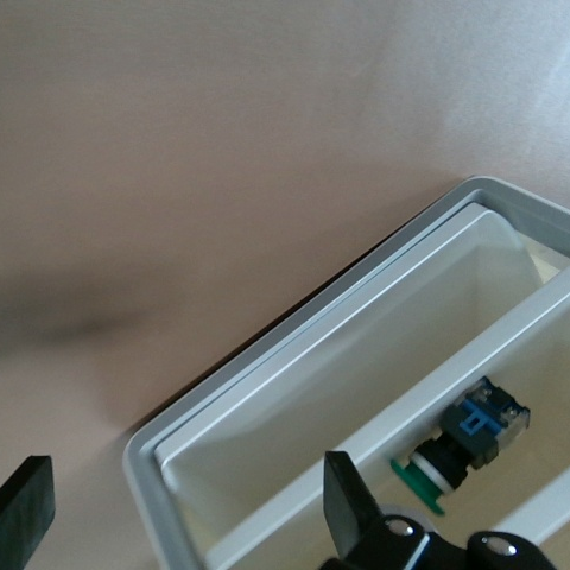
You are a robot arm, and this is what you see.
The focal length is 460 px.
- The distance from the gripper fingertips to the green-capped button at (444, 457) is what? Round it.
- roughly 0.17 meters
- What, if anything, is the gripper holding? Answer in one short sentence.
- The gripper doesn't appear to be holding anything.
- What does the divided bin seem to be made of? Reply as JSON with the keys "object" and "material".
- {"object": "divided bin", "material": "plastic"}
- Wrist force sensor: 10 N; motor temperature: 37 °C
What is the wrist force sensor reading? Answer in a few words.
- 10 N
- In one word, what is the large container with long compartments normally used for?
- Storage
